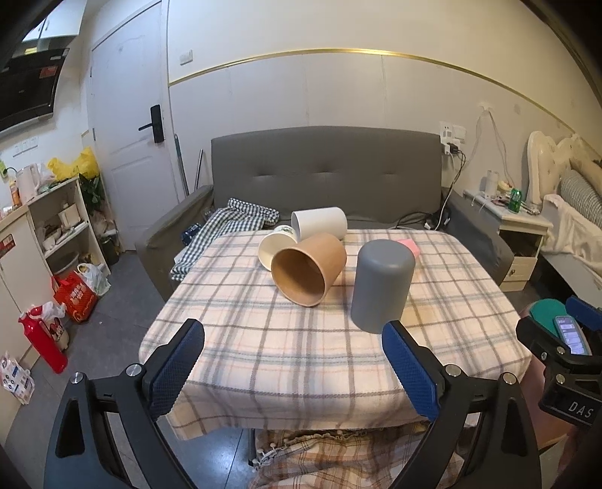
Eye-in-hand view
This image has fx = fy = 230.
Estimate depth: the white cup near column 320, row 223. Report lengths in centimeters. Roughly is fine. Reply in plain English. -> The camera is 44 cm from the white cup near column 320, row 223.
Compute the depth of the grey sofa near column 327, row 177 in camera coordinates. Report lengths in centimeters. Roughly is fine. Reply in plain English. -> It's roughly 100 cm from the lens.
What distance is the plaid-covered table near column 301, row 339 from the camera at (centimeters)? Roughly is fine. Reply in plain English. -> Its depth is about 27 cm.
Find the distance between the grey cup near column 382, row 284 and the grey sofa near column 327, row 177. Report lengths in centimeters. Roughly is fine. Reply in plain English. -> About 86 cm apart.
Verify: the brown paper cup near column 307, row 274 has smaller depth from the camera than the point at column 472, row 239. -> Yes.
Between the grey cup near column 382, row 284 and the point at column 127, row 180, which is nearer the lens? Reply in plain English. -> The nearer one is the grey cup near column 382, row 284.
